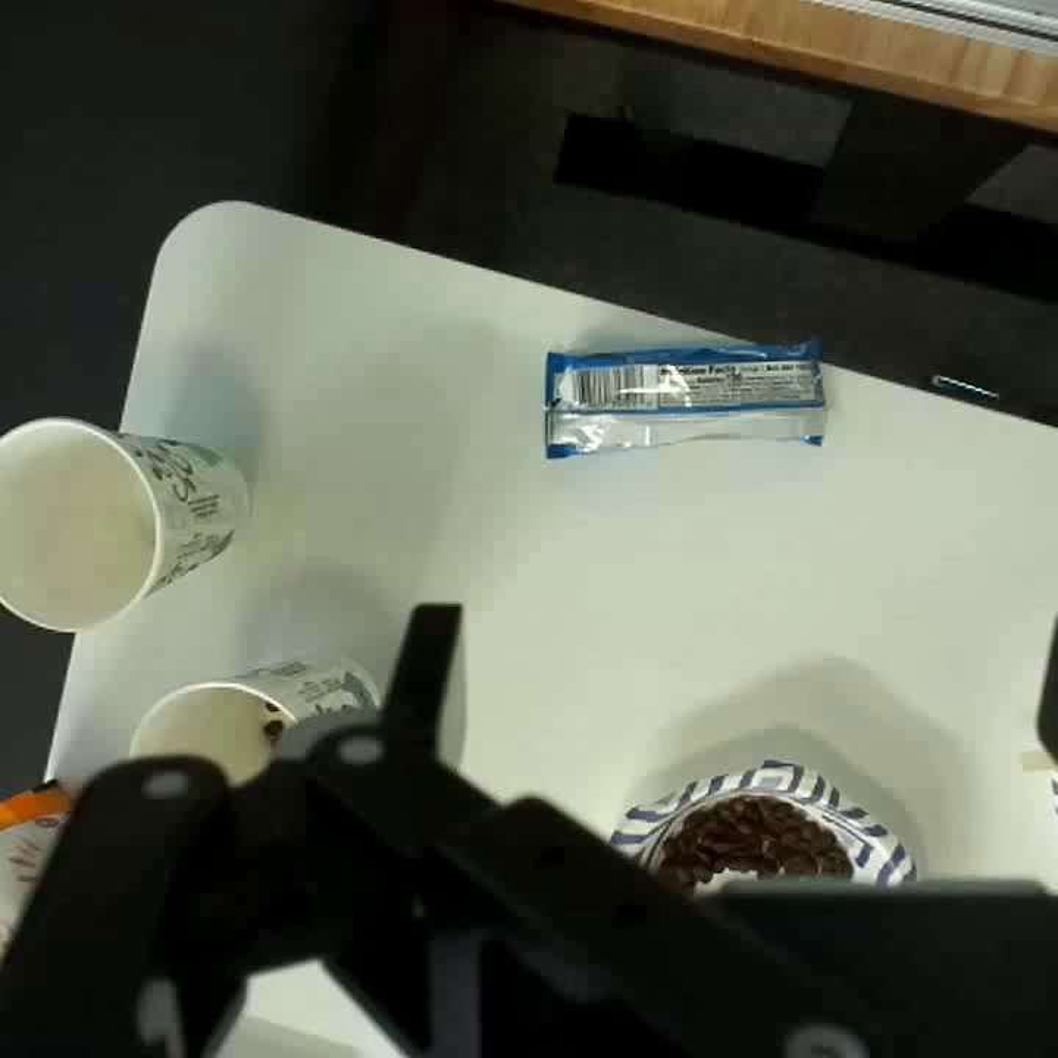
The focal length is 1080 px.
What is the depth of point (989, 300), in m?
1.144
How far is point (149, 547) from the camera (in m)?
0.532
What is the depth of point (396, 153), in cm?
100.8
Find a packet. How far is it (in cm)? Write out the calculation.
Position in the image: (686, 396)
Endpoints: (543, 406), (827, 392)
Size in the image = √((827 − 543)² + (406 − 392)²) = 284 px
Real size ≈ 12.8 cm
Depth = focal length × real size ÷ size in the image = 1080 × 12.8 ÷ 284 = 48.7 cm
